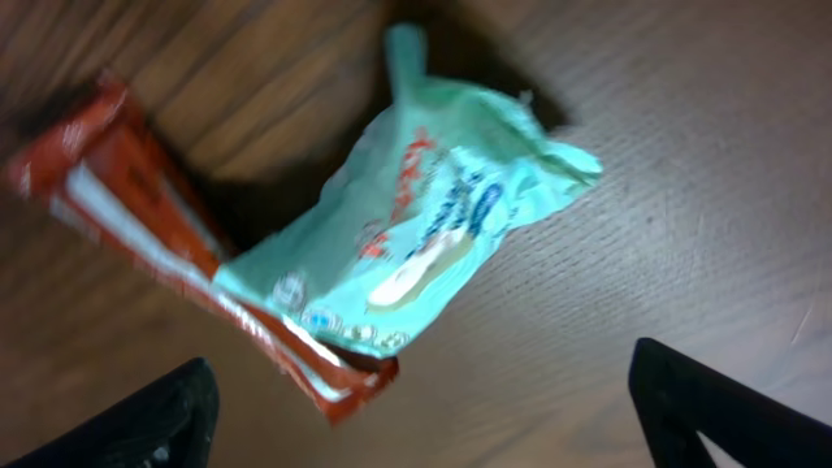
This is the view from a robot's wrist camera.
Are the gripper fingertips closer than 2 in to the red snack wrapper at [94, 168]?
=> No.
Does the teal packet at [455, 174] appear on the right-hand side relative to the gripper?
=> Yes.
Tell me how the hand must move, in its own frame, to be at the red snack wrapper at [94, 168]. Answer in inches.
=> Move 4.3 in to the left, 1.2 in up and 2.6 in forward.
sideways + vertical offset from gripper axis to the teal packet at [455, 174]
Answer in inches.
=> The in-plane displacement from the gripper axis to the teal packet at [455, 174] amounts to 0.5 in to the right and 1.5 in up.
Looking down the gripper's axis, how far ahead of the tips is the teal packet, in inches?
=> That'd be 1.5 in.
